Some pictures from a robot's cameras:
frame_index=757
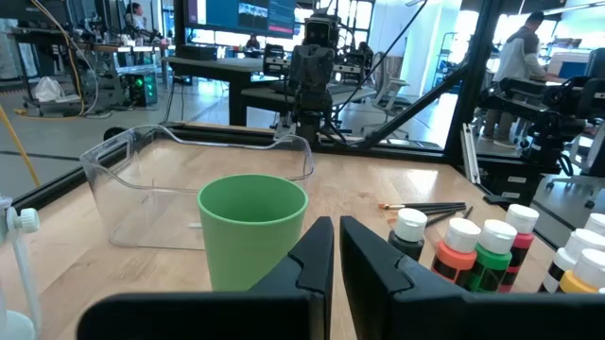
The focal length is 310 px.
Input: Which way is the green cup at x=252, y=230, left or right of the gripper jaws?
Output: Left.
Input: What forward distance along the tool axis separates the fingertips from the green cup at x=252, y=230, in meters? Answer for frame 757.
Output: About 0.084 m.
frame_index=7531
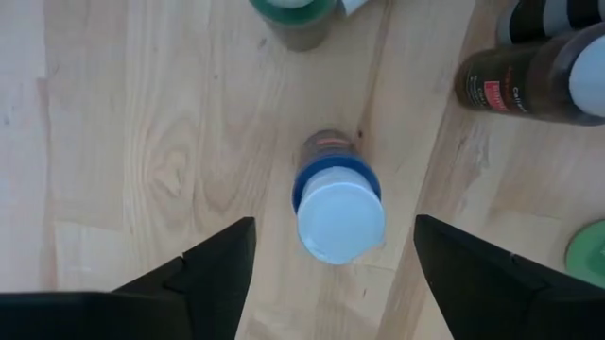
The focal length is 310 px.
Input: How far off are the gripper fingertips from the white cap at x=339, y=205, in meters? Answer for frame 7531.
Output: About 0.027 m.
